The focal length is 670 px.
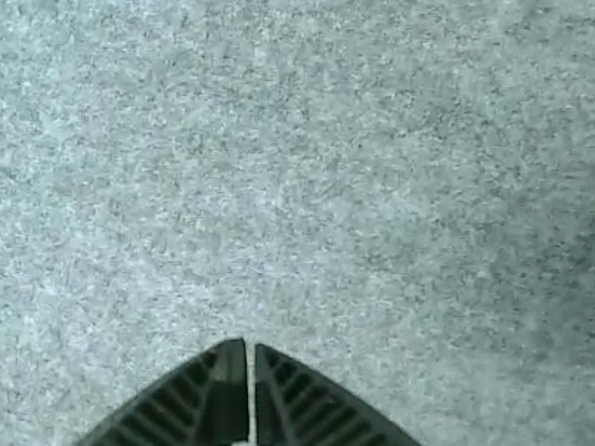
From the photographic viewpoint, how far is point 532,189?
0.236 metres

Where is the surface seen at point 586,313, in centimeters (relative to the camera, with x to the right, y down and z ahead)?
(9.9, 3.1, 22.9)

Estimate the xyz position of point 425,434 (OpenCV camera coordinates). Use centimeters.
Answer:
(4.6, 7.5, 23.6)

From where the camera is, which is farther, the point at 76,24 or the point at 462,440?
the point at 76,24

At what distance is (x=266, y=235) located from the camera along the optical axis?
0.253 metres

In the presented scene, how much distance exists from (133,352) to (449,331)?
121 mm

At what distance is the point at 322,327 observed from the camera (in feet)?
0.806

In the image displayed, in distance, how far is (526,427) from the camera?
0.229 meters

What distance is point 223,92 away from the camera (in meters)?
0.261

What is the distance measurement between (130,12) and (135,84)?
0.097 ft

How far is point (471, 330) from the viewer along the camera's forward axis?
235 mm

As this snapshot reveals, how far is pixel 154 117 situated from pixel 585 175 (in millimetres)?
162

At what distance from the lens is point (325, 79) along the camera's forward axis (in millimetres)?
254

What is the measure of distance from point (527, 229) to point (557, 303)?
27 mm

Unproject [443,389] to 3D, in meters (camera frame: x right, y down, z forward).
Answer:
(0.052, 0.059, 0.235)

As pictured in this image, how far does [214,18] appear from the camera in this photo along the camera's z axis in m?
0.264

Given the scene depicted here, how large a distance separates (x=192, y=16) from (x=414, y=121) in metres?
0.097

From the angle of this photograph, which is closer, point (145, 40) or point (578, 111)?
point (578, 111)

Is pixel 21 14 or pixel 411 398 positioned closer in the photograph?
pixel 411 398

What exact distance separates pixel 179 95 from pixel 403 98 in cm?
8.8

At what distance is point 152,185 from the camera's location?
26.4cm
